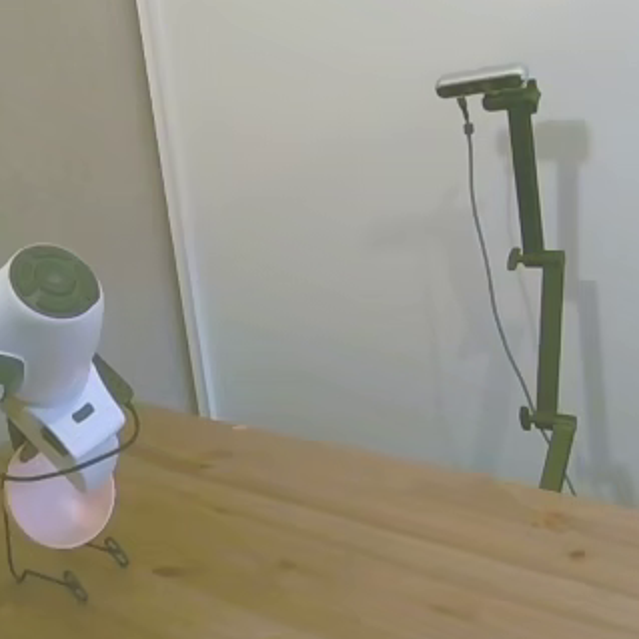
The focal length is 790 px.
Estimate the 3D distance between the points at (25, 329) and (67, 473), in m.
0.224
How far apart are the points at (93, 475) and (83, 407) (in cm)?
6.9
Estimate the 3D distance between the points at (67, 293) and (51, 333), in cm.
3.2
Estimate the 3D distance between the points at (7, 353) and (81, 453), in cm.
13.6
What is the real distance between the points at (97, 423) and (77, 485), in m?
0.087
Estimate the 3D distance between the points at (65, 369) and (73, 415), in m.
0.079
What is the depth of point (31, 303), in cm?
58.0
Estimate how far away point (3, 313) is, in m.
0.582
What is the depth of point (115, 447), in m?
0.737
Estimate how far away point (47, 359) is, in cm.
61.6
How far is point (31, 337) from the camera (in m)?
0.593
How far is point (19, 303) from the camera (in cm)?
57.9
